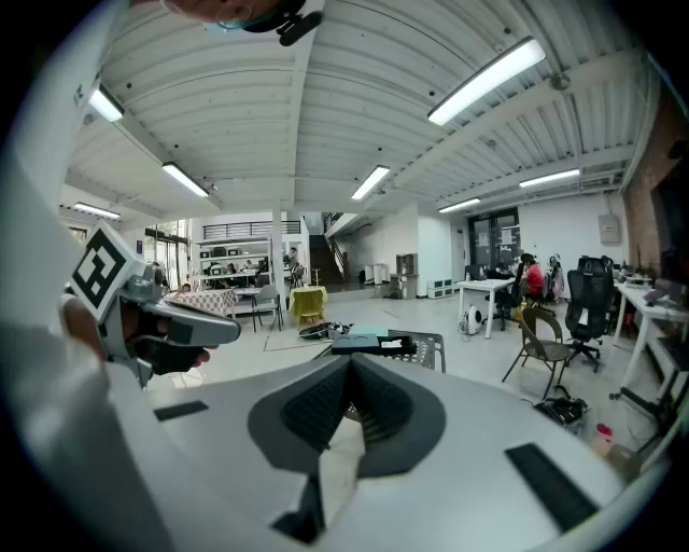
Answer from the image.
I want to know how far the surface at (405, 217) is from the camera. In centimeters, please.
471.7 centimeters
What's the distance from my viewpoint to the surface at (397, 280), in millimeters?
4738 millimeters
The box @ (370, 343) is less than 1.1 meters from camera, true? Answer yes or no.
Yes
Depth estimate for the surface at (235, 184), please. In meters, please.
2.689 meters
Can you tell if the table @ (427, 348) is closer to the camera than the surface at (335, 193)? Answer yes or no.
Yes
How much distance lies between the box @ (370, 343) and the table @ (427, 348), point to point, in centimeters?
32.9 centimeters
